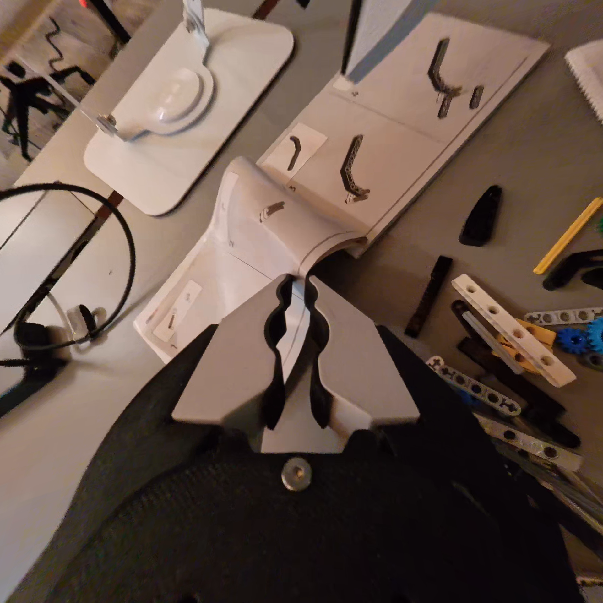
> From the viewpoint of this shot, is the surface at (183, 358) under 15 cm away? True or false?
true
